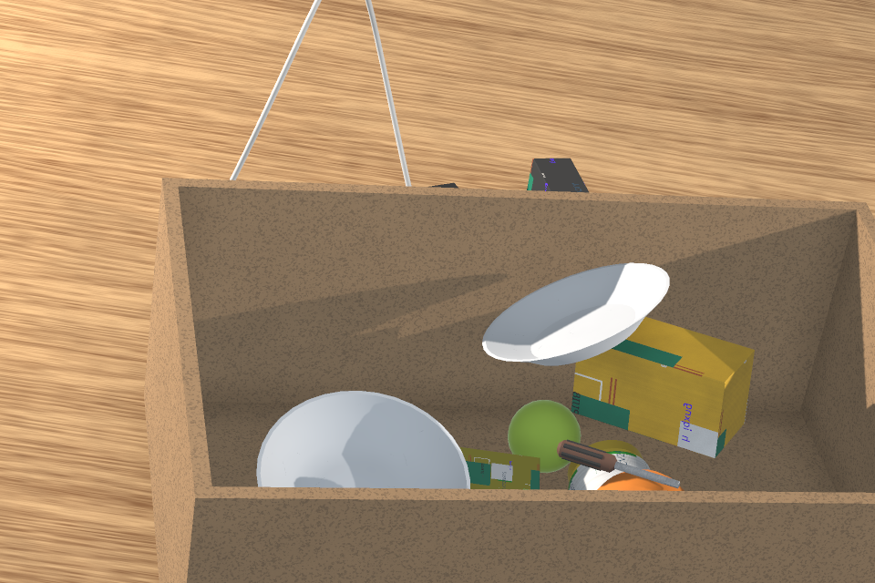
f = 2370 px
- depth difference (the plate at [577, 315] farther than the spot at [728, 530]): 0.28 meters
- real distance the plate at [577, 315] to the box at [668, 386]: 0.11 meters
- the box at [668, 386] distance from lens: 1.90 meters
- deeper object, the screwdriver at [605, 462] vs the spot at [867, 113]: The spot at [867, 113]
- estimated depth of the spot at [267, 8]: 2.63 meters
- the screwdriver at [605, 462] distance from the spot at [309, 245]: 0.33 meters
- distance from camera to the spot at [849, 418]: 2.02 meters
